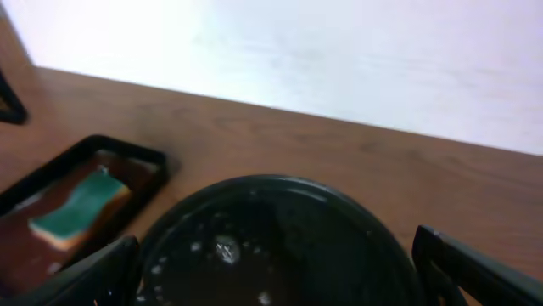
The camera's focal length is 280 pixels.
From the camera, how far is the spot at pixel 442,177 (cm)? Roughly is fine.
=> 51 centimeters.
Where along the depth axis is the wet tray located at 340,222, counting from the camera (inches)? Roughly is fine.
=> Depth: 16 inches.
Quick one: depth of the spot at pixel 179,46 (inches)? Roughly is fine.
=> I'd say 26 inches.
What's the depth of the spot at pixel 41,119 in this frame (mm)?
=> Its depth is about 623 millimeters.
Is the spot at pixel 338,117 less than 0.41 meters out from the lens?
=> no
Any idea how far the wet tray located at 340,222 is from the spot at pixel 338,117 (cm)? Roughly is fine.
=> That's roughly 31 centimeters.
